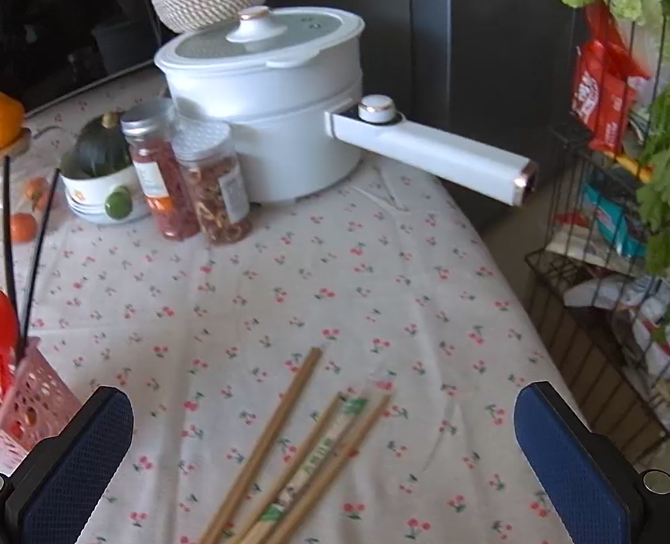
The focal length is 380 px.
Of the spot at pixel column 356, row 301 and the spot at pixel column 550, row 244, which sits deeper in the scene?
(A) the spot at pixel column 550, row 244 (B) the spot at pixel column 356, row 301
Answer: A
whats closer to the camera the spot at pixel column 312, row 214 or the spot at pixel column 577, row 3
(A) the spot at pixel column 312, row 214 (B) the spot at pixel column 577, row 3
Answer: B
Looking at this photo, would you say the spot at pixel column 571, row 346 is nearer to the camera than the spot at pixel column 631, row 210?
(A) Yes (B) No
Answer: B
